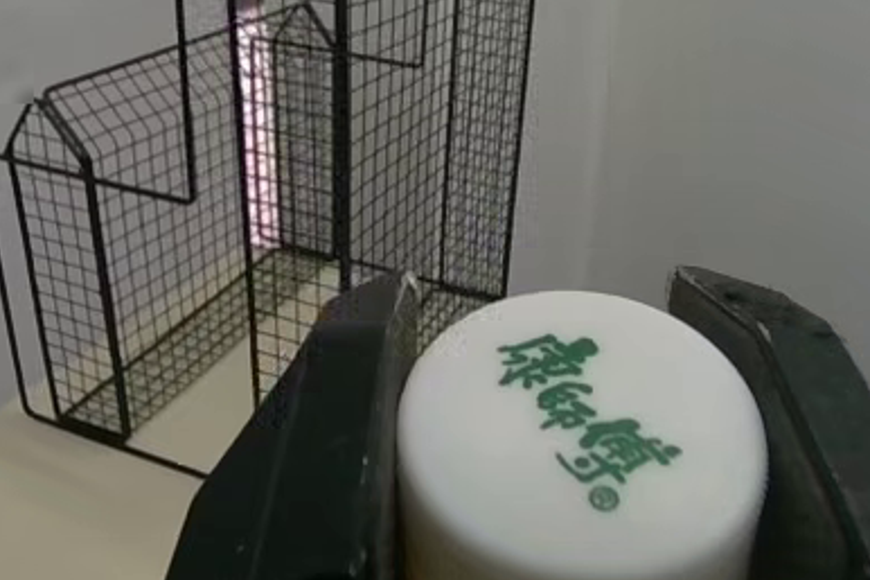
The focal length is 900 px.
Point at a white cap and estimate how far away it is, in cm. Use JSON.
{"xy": [584, 447], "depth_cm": 7.2}
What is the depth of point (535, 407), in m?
0.075
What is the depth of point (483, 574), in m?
0.067
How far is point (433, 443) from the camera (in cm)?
7.3
